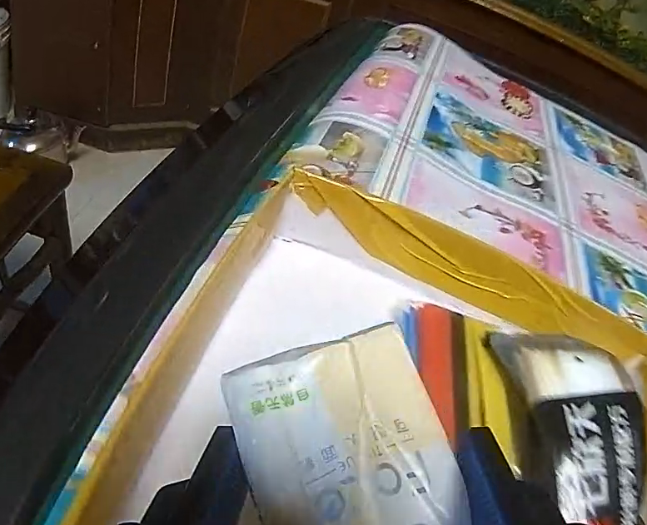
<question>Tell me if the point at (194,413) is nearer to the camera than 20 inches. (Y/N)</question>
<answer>Y</answer>
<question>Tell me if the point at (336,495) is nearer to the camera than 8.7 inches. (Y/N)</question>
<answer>Y</answer>
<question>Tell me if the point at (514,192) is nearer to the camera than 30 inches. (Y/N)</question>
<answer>Y</answer>
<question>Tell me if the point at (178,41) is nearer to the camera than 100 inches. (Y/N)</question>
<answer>Y</answer>
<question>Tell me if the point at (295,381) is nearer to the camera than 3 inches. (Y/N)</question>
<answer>N</answer>
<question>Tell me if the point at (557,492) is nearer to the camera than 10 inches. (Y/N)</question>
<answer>Y</answer>
